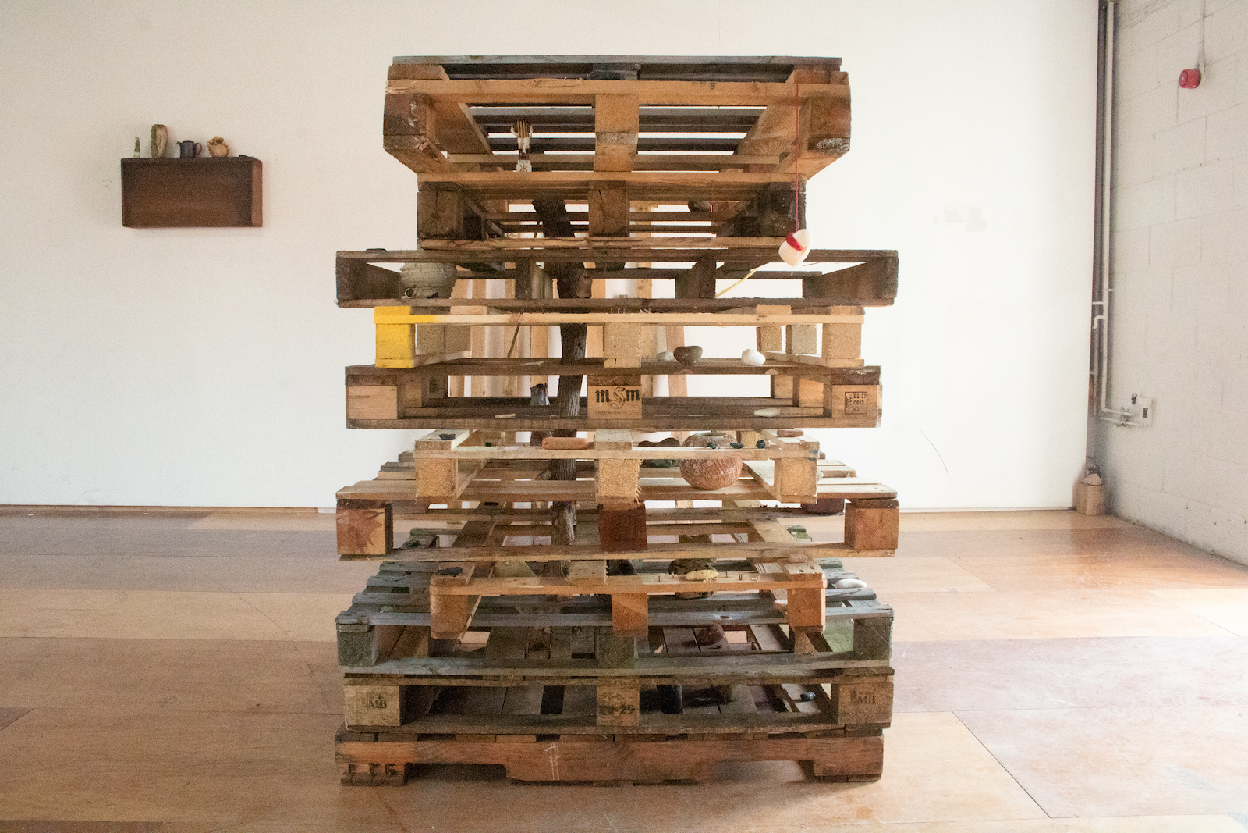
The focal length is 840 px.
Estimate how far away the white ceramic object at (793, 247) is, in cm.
246.5
